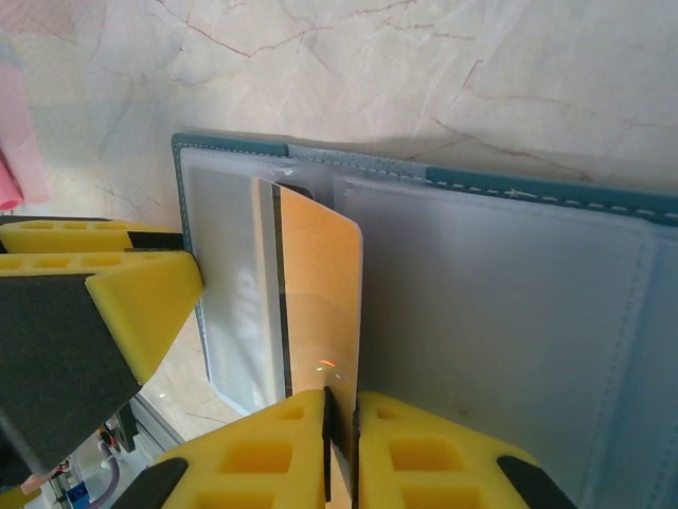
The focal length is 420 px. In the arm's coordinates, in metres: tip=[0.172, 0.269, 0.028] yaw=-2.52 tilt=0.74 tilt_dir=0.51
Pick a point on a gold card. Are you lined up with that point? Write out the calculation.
Gold card: pixel (318, 308)
Spot straight below the gripper: (391, 372)
Gap right in the image ≈ -0.014 m
Gap up in the image ≈ 0.018 m
Image right, in the arm's axes = (cos(yaw), sin(yaw)) = (cos(-2.52), sin(-2.52)) = (-0.813, -0.582)
Image up, in the arm's axes = (-sin(yaw), cos(yaw)) = (0.582, -0.813)
Move = gap right × image right + gap up × image up = -0.014 × (-0.813, -0.582) + 0.018 × (0.582, -0.813) = (0.022, -0.006) m
Goal = tip + move = (0.172, 0.269) + (0.022, -0.006) = (0.194, 0.263) m
Distance to move = √(0.022² + (-0.006)²) = 0.023 m
Lined up (within 0.02 m)? 0.023 ≥ 0.02, so no
